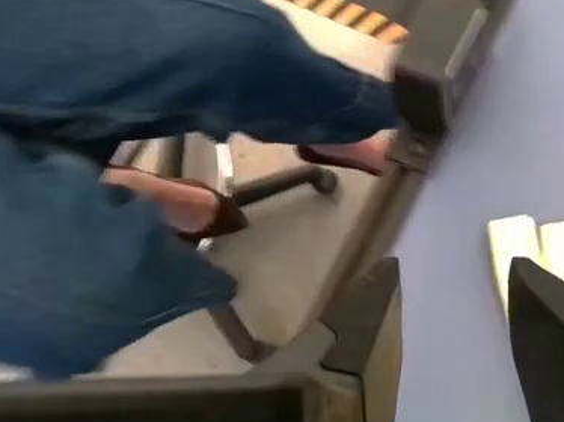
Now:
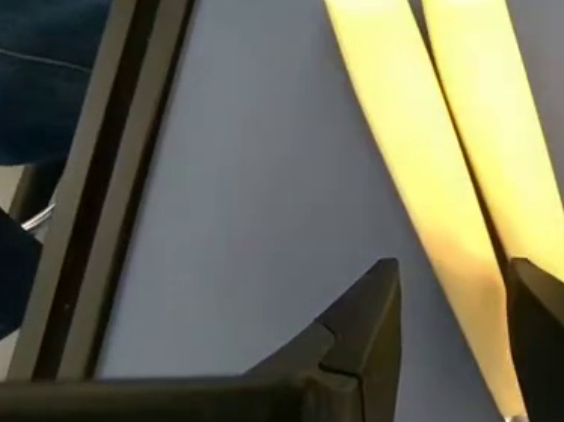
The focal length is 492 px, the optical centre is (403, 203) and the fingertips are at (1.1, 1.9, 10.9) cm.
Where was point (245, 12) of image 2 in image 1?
[437, 230]
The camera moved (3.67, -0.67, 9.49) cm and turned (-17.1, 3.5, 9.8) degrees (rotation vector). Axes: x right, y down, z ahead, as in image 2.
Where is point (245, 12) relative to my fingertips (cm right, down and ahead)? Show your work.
Same point in image 1: (437, 230)
Lens distortion: small
With the camera's turn undone = (437, 230) rotated by (17.1, -3.5, -9.8) degrees = (399, 78)
Disparity in x = 399 - 245 = 154 px
Pixels from centre = 399 - 403 = -4 px
Depth = (focal length * move right - pixels from centre * move ahead) / disparity = (492 * 3.67 - (-4) * 9.49) / 154 = (1805.64 - (-37.96)) / 154 = 1843.6 / 154 = 12.0 cm
Right of the camera = (x - centre x) * depth / focal length = (245 - 403) * 12.0 / 492 = -3.9 cm
Down from the camera = (y - centre y) * depth / focal length = (12 - 203) * 12.0 / 492 = -4.7 cm
From the fingertips = (right, down, depth) - fingertips = (-3.9, -4.7, 12.0) - (1.1, 1.9, 10.9) = (-5.0, -6.6, 1.1) cm
Between the fingers? no
